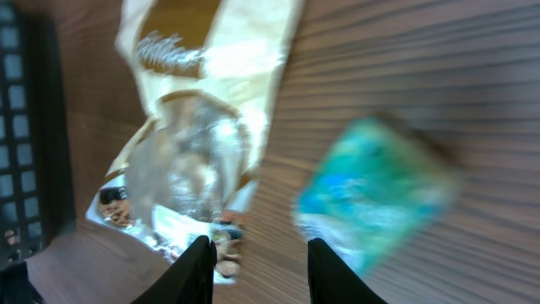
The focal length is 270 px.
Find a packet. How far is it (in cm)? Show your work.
Pixel: (383, 186)
Edges: (324, 160), (414, 231)
Size in the image = √((414 − 324)² + (231 − 160)²) = 115 px
Physical size ≈ 5.1 cm
Depth = focal length × physical size / size in the image = 270 × 5.1 / 115 = 12.0 cm
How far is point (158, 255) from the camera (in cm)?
29.2
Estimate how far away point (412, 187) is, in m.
0.114
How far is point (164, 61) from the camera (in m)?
0.181
